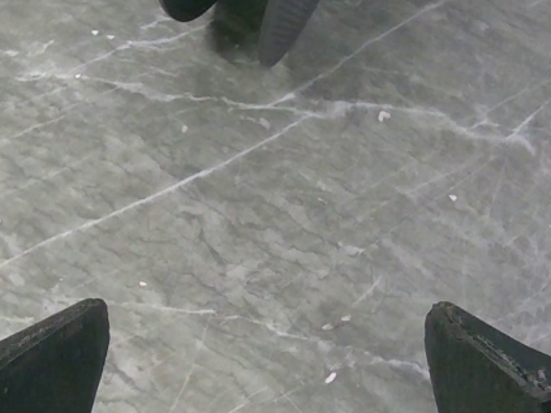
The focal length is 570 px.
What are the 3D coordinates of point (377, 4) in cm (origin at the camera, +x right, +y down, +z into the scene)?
(7.8, -15.4, 44.2)

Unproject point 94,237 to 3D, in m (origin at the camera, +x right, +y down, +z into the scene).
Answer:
(-0.112, 0.020, 0.352)

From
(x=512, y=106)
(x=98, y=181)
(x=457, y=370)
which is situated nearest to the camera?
(x=457, y=370)

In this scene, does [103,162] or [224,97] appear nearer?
[103,162]

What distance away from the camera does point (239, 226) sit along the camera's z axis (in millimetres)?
368

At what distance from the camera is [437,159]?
1.331 ft

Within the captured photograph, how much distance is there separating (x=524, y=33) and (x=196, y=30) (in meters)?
0.259

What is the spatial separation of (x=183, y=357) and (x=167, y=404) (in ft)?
0.093

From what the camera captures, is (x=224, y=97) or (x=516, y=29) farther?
(x=516, y=29)

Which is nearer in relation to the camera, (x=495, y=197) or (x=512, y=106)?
(x=495, y=197)

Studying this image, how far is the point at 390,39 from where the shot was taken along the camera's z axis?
1.422 feet

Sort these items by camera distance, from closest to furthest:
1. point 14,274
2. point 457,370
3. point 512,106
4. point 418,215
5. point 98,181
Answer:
point 457,370, point 14,274, point 98,181, point 418,215, point 512,106

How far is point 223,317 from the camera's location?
0.347 m

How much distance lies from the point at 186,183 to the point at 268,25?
4.45 inches

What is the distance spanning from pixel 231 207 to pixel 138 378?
121mm

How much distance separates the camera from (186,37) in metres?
0.409

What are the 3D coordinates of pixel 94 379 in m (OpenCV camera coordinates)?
(-0.045, 0.043, 0.138)

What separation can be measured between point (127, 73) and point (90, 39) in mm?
35

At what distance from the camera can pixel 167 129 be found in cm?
38.3

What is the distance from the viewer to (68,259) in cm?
34.5

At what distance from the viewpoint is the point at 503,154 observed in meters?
0.415

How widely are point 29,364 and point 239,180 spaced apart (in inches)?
11.02

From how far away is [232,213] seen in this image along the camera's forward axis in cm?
37.0
